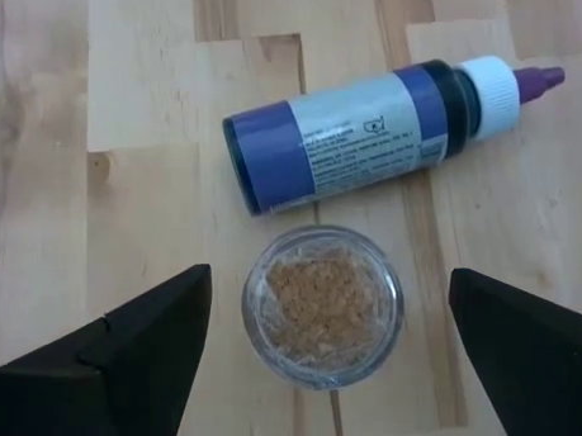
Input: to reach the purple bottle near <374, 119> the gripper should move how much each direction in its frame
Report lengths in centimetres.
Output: right: 1.4 cm, up: 3.9 cm, forward: 3.2 cm
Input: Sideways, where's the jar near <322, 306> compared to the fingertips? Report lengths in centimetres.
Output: left: 0.4 cm
